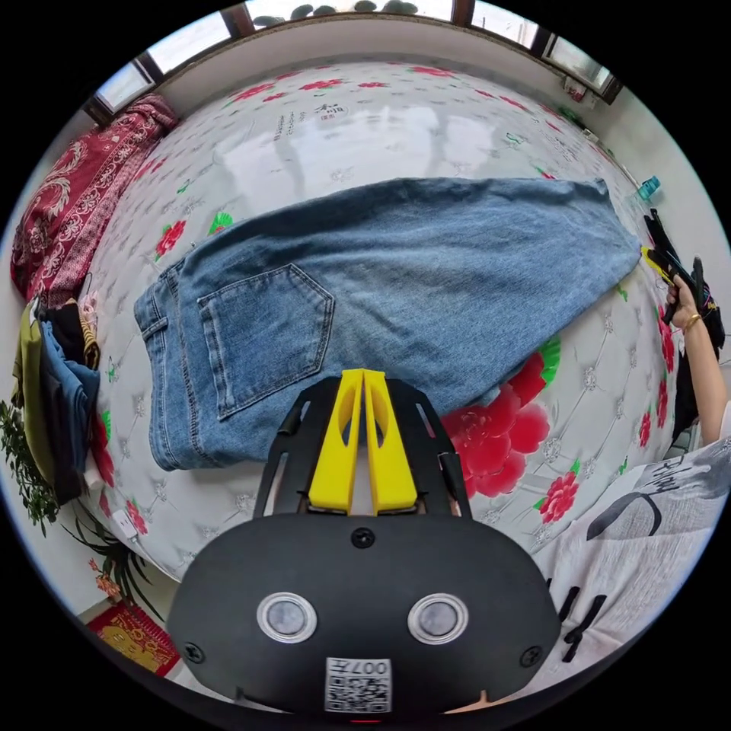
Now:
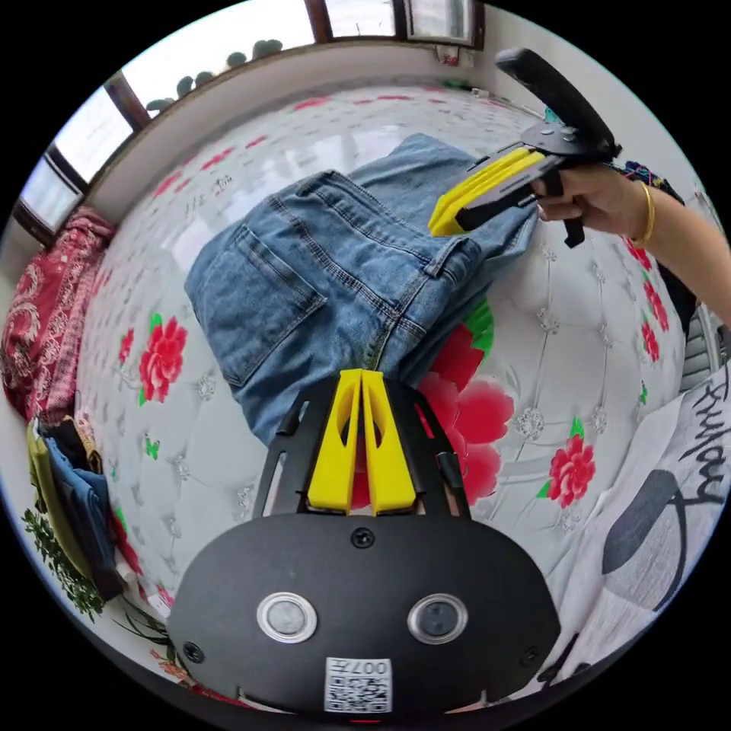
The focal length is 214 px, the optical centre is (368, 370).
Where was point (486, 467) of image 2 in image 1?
[514, 471]
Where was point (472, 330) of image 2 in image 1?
[544, 362]
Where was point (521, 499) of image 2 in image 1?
[524, 504]
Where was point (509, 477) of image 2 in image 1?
[523, 484]
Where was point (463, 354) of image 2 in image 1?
[533, 378]
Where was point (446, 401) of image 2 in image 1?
[510, 410]
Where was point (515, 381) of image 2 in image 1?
[556, 415]
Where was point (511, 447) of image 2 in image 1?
[534, 462]
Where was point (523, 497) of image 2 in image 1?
[525, 503]
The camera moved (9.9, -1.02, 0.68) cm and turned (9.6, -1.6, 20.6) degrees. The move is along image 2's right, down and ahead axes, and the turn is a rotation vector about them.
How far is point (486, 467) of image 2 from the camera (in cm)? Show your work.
Same point in image 1: (514, 471)
Lens distortion: too large to triangulate
Depth: about 16.3 cm
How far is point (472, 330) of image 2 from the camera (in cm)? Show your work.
Same point in image 1: (544, 362)
Lens distortion: too large to triangulate
Depth: about 19.0 cm
